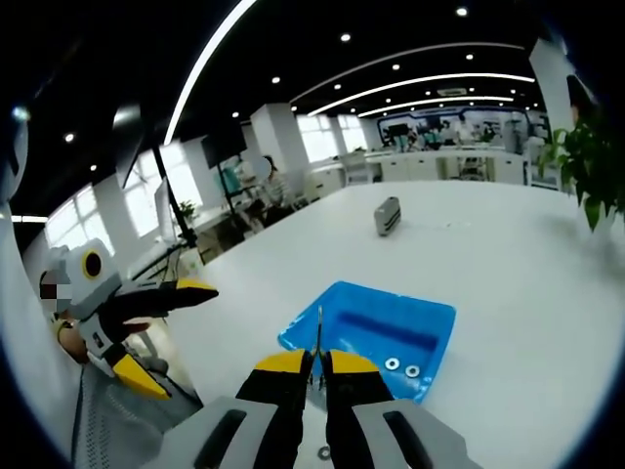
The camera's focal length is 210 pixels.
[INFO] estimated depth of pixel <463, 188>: 66.6 cm
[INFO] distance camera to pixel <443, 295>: 26.0 cm
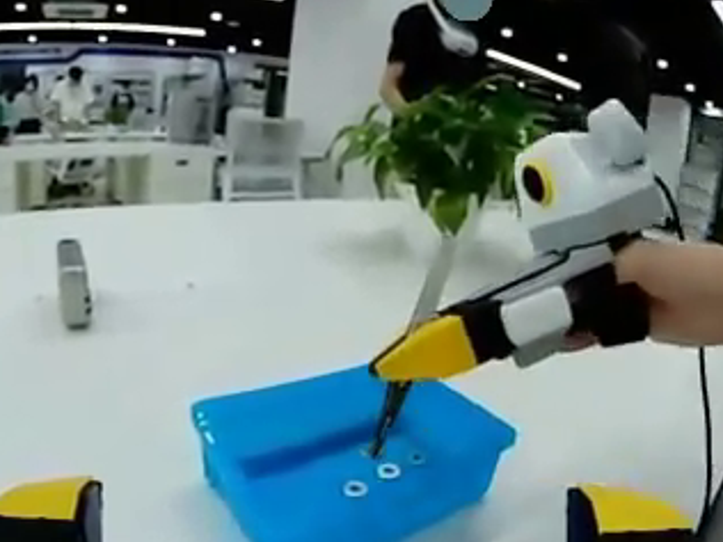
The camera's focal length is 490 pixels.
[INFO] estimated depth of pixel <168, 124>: 318.9 cm
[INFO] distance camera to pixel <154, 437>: 30.8 cm
